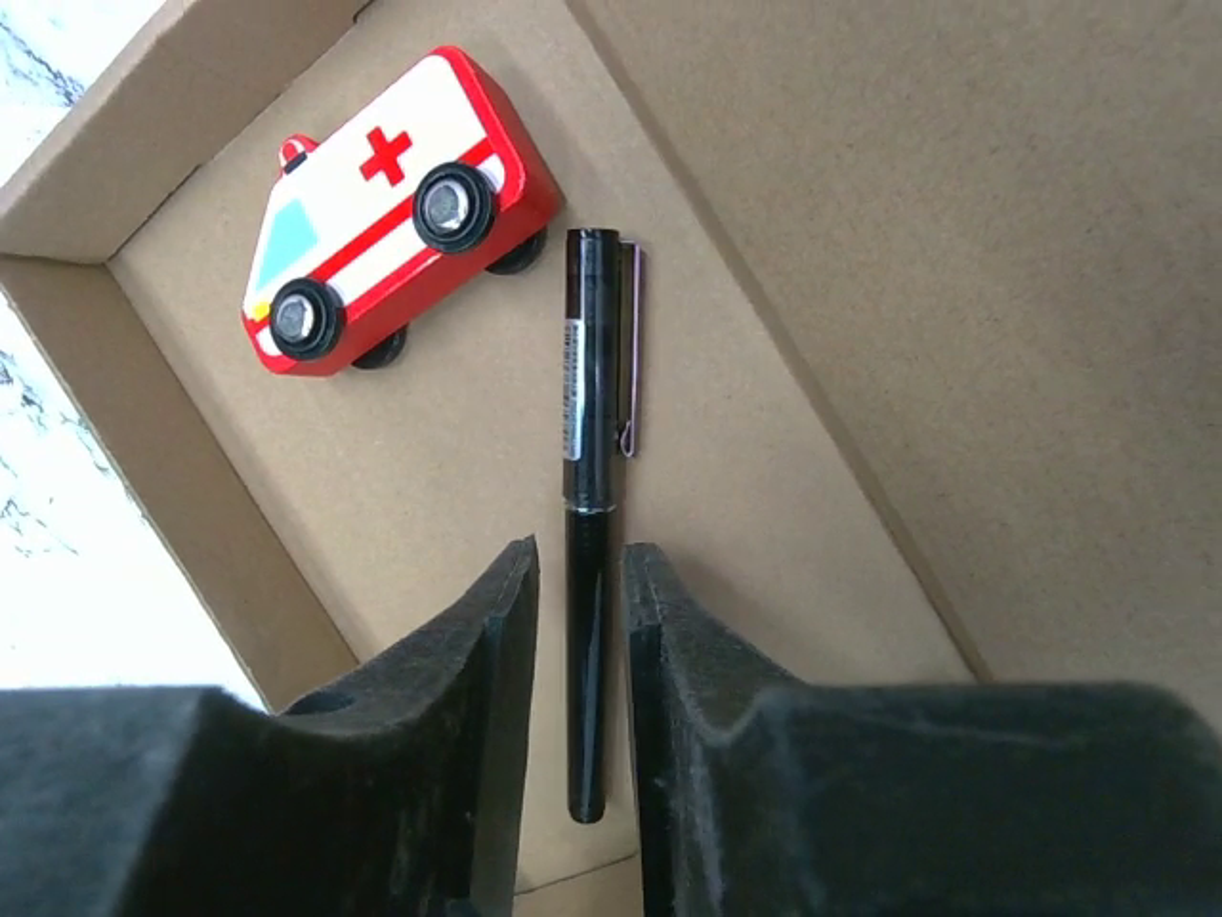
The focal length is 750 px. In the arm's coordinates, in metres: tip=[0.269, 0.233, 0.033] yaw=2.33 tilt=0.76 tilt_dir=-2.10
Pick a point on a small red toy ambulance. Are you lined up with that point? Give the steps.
Small red toy ambulance: at (430, 191)
Where the gripper would land if lowered straight down: (591, 544)
Offset right in the picture ~ -0.024 m
Offset up in the picture ~ 0.069 m
Picture right, in the arm's axes = (cos(yaw), sin(yaw)) = (cos(2.33), sin(2.33)) = (-0.688, 0.725)
Picture up, in the arm's axes = (-sin(yaw), cos(yaw)) = (-0.725, -0.688)
Move = offset right * picture right + offset up * picture up = -0.024 * (-0.688, 0.725) + 0.069 * (-0.725, -0.688) = (-0.034, -0.065) m
Goal = tip + move = (0.269, 0.233) + (-0.034, -0.065) = (0.235, 0.168) m
Length of the move = sqrt((-0.034)**2 + (-0.065)**2) = 0.073 m
Lined up (within 0.02 m)? 0.073 >= 0.02, so no
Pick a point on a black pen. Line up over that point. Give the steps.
Black pen: at (604, 262)
Where the gripper would land if lowered straight down: (591, 544)
Offset right in the picture ~ 0.004 m
Offset up in the picture ~ 0.057 m
Picture right, in the arm's axes = (cos(yaw), sin(yaw)) = (cos(2.33), sin(2.33)) = (-0.688, 0.725)
Picture up, in the arm's axes = (-sin(yaw), cos(yaw)) = (-0.725, -0.688)
Move = offset right * picture right + offset up * picture up = 0.004 * (-0.688, 0.725) + 0.057 * (-0.725, -0.688) = (-0.044, -0.036) m
Goal = tip + move = (0.269, 0.233) + (-0.044, -0.036) = (0.225, 0.197) m
Length of the move = sqrt((-0.044)**2 + (-0.036)**2) = 0.057 m
Lined up already (within 0.02 m)? 0.057 >= 0.02, so no
